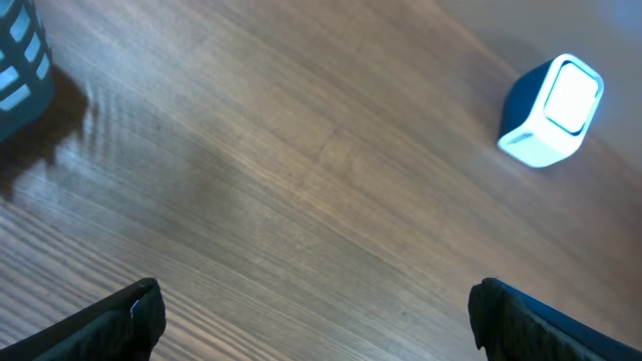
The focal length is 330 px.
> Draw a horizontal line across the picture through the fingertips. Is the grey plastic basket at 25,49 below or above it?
The grey plastic basket at 25,49 appears above the fingertips in the picture.
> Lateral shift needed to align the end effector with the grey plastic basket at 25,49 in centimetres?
To be in line with the grey plastic basket at 25,49, the fingertips should slide 18.1 cm to the left.
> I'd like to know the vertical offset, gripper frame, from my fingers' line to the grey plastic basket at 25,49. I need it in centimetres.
In the gripper frame, the grey plastic basket at 25,49's up/down displacement from the approach line is 5.8 cm up.
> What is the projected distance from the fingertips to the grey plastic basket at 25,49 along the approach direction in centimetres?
In the pointing direction, the distance still to close between the jaws and the grey plastic basket at 25,49 is 14.2 cm.
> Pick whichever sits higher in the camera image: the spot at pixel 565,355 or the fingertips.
In the camera image, the fingertips appear higher than the spot at pixel 565,355.
